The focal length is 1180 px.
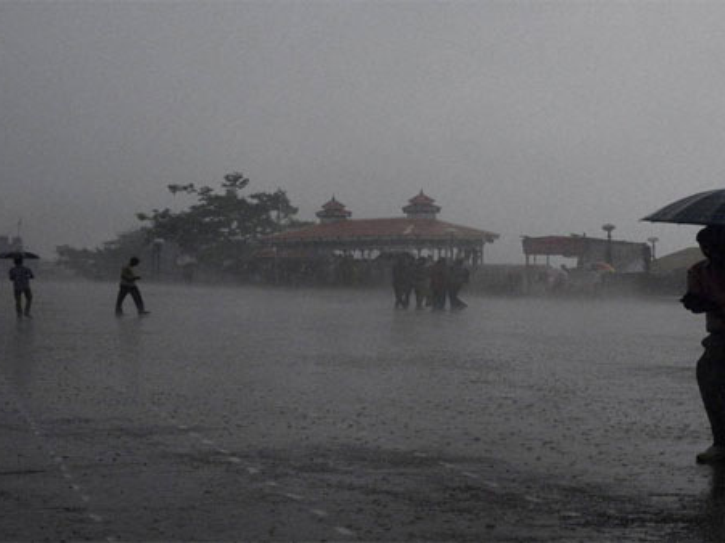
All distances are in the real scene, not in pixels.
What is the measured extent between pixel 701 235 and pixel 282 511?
3.31 metres

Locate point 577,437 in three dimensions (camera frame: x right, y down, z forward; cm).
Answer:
(153, 118, 829)

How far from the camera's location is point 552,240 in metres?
56.6

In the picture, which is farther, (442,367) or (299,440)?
(442,367)

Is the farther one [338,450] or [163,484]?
[338,450]

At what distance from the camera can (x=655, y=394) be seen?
37.1 feet

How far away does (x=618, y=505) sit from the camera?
5.91 meters

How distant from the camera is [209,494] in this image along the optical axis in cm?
614

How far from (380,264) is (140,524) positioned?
181ft

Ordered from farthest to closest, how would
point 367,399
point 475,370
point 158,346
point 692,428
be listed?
point 158,346 → point 475,370 → point 367,399 → point 692,428

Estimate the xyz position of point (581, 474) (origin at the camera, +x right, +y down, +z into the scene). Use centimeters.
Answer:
(127, 118, 681)

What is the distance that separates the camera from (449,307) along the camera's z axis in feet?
121

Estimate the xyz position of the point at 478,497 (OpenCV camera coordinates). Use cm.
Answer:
(60, 118, 611)

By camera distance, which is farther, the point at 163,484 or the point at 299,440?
the point at 299,440

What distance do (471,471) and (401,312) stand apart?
982 inches

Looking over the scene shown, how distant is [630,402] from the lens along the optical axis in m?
10.6

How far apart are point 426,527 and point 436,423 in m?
3.61

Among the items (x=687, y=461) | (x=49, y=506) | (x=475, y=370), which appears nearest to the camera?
(x=49, y=506)

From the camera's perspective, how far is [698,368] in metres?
7.43

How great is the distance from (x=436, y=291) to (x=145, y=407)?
23.5m

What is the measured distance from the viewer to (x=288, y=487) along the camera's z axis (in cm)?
633

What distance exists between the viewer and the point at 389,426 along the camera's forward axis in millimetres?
8779

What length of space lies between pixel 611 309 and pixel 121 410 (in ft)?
93.6
